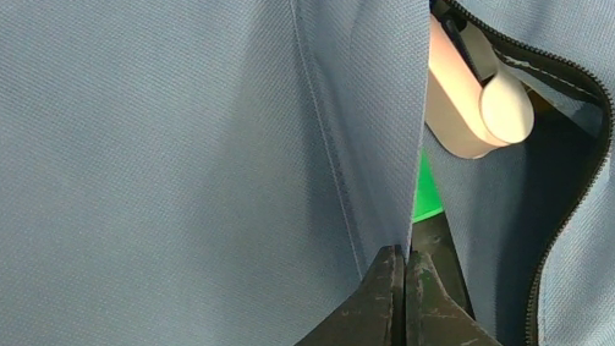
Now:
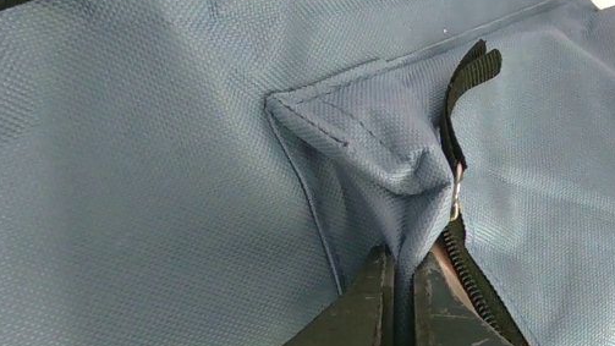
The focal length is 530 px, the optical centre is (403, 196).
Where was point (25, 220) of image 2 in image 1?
out of view
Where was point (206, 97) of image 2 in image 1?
out of view
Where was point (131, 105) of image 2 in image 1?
out of view
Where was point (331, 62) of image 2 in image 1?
out of view
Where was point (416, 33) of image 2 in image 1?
out of view
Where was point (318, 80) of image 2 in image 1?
out of view
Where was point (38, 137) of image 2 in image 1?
out of view
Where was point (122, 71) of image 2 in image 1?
out of view
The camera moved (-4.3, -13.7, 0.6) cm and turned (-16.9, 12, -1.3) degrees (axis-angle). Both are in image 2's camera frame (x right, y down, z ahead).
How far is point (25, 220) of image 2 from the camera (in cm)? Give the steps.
In image 1: out of view, so can't triangulate
Depth by eye ~ 11.0 cm
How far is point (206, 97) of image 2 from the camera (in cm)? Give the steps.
In image 1: out of view, so can't triangulate
Depth by eye ~ 12.2 cm
